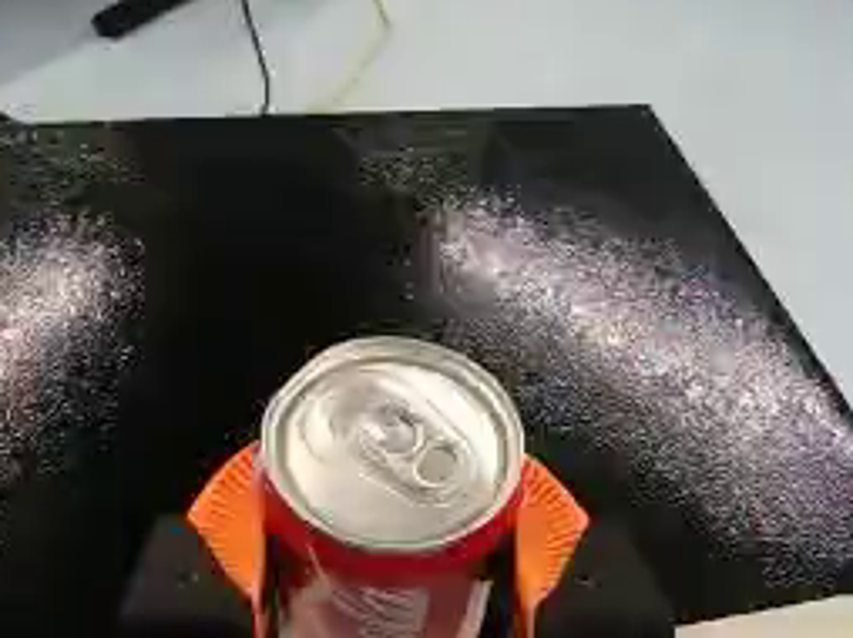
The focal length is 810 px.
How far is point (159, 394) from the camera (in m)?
0.361
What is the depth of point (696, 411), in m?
0.388
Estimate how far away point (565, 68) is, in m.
2.092
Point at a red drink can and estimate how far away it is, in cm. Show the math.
Pixel: (394, 438)
Endpoints: (273, 537), (505, 537)
Span in pixels = 505 - 273 = 232 px
True span ≈ 4.8 cm
Distance = focal length × true span / span in pixels = 810 × 4.8 / 232 = 16.8 cm
